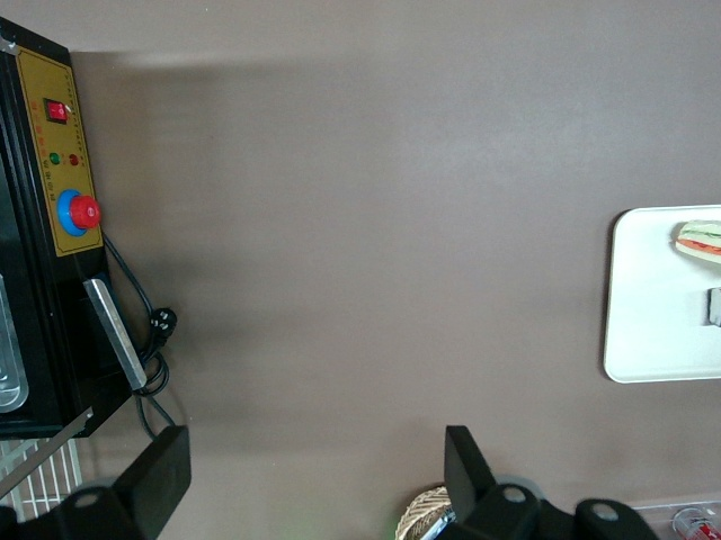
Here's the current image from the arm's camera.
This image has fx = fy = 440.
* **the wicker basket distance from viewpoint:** 64.9 centimeters
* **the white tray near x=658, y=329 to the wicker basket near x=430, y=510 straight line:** 43.0 centimeters
